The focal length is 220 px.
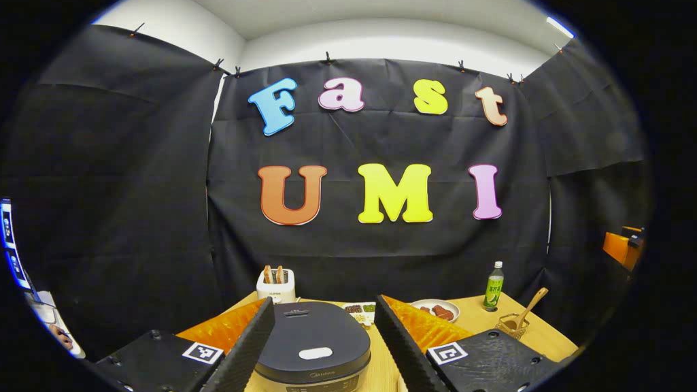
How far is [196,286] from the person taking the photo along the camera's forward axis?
0.755 metres

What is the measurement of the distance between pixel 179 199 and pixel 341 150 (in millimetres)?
793

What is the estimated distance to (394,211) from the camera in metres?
0.965

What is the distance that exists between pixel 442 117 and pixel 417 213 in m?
0.571

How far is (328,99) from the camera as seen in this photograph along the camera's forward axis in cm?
98.5

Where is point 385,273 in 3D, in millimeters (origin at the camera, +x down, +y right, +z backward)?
(403, 174, -929)

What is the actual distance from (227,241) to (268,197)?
334 millimetres

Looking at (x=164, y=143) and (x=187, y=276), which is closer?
(x=164, y=143)

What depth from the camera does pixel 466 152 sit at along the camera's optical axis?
0.955 m

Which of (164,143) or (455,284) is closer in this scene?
(164,143)

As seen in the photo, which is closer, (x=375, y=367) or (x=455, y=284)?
(x=375, y=367)

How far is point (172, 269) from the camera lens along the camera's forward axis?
0.657 m

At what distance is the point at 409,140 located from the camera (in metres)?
0.983

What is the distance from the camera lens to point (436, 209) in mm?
958

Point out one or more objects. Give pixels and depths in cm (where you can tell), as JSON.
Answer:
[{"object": "white toaster", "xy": [277, 288], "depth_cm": 58.8}, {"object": "chopstick holder", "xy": [513, 326]}, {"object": "green bottle", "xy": [494, 286], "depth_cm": 58.7}, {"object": "pale oval release button", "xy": [315, 352]}, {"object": "wooden spoon", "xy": [536, 297]}]

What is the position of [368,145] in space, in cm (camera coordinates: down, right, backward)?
(-26.6, 9.7, -99.1)

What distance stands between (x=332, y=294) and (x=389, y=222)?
1.511ft

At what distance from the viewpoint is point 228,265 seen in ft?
2.986
